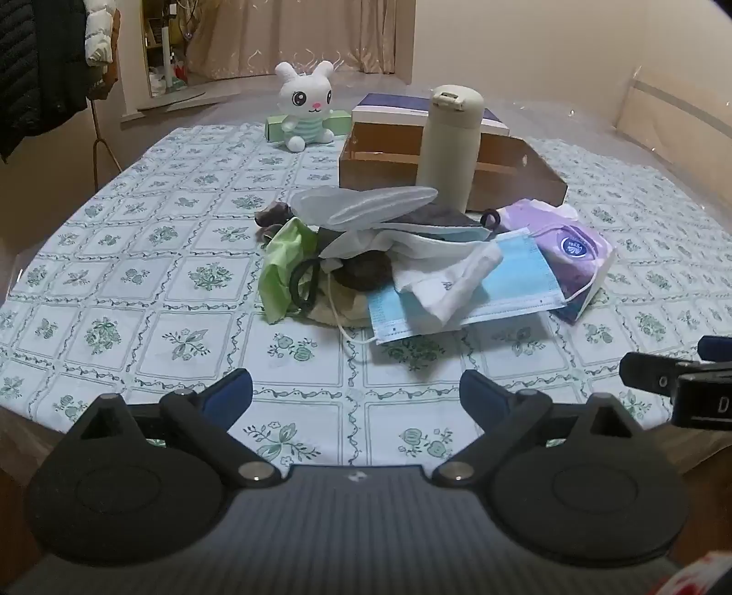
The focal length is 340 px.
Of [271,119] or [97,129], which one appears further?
[97,129]

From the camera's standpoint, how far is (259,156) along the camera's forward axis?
24.23 inches

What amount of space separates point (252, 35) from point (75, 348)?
2.247 meters

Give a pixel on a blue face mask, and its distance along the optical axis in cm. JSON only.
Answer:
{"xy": [499, 293], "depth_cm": 26.8}

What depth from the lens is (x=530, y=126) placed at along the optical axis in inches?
36.69

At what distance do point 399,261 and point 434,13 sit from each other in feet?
4.795

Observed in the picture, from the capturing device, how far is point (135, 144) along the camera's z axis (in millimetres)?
1401

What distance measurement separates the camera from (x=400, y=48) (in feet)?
5.002

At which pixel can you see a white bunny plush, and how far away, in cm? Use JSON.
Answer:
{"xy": [306, 107], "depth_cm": 58.7}

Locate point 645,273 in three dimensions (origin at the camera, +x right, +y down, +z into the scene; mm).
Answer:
(425, -25, 368)

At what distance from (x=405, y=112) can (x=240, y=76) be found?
179.2 centimetres

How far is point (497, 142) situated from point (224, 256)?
536 mm

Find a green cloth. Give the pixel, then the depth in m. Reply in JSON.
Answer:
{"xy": [284, 270], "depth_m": 0.274}

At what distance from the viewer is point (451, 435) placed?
8.83 inches

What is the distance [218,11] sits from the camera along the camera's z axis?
1516 millimetres

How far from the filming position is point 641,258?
39.6 centimetres

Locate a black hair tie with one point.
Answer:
[304,282]

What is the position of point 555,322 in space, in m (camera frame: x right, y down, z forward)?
(0.199, 0.033, 0.299)

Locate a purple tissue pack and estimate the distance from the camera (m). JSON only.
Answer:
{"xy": [571, 261], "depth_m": 0.275}

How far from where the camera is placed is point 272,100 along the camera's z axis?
3.311 ft

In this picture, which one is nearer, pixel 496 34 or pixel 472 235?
pixel 472 235

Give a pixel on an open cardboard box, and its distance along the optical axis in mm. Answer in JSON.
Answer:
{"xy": [516, 183], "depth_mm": 424}
